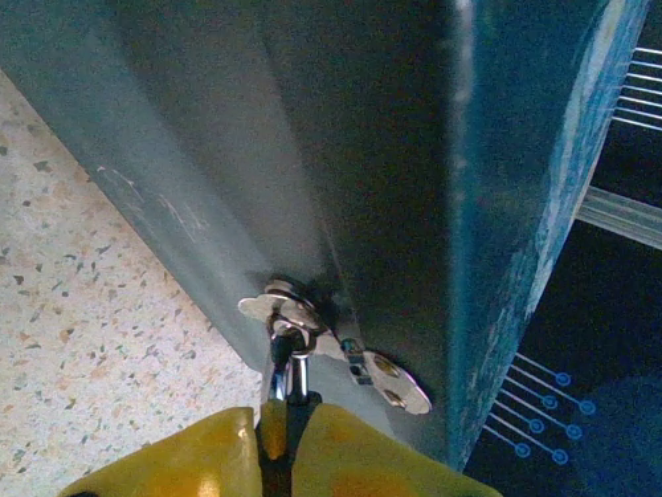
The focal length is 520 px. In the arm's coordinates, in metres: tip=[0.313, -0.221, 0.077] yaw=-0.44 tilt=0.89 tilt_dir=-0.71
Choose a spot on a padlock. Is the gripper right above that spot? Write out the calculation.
Padlock: pixel (290, 375)
Spot straight below the gripper: (74, 279)
Error right in the image ~ 0.007 m
Error up in the image ~ 0.008 m (as if seen from straight overhead; perspective puts the point's pixel below the landing spot)
Image right, in the arm's axes = (cos(yaw), sin(yaw)) = (cos(-0.44), sin(-0.44)) = (0.905, -0.426)
Image up, in the arm's axes = (-sin(yaw), cos(yaw)) = (0.426, 0.905)
Move = error right * image right + error up * image up = 0.007 * (0.905, -0.426) + 0.008 * (0.426, 0.905) = (0.010, 0.004) m
New position = tip + move = (0.313, -0.221) + (0.010, 0.004) = (0.323, -0.217) m
Length of the move = sqrt(0.010**2 + 0.004**2) = 0.011 m
Lined up (within 0.02 m)? 0.011 < 0.02, so yes
